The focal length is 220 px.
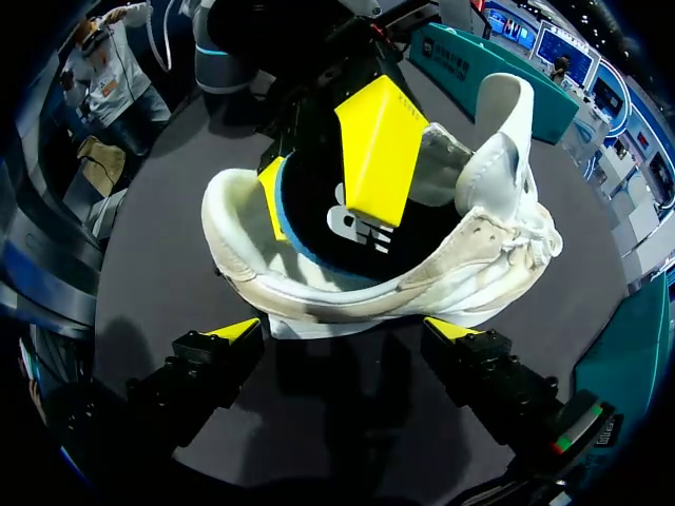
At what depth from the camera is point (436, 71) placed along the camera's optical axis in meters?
0.37

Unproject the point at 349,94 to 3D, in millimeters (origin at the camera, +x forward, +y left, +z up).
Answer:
(68, -3, 53)

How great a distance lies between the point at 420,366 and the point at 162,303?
247 millimetres

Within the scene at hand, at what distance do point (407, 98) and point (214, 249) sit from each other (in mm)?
91

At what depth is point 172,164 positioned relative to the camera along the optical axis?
255 mm

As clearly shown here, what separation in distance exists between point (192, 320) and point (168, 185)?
0.657 feet

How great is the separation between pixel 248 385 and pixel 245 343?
93mm

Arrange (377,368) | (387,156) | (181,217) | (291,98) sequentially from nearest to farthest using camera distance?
(387,156) → (291,98) → (377,368) → (181,217)

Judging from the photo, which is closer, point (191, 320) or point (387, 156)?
point (387, 156)

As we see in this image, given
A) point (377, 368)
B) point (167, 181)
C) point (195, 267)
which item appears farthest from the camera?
point (167, 181)

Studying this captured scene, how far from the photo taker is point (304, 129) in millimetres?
97

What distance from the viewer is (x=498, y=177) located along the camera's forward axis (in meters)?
0.07

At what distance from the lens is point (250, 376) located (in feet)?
0.48

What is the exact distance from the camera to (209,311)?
16.7cm

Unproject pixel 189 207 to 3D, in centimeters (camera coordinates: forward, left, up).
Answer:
(21.8, 18.1, 4.2)

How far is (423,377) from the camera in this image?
14.6 cm

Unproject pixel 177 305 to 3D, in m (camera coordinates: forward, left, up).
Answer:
(0.167, 0.159, -0.060)

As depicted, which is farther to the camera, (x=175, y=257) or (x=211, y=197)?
(x=175, y=257)

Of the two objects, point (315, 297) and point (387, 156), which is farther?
point (315, 297)

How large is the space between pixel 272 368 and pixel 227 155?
0.853ft

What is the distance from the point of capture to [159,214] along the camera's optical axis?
0.702 feet

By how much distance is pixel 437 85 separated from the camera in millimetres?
372

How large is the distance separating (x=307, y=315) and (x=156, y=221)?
0.25m
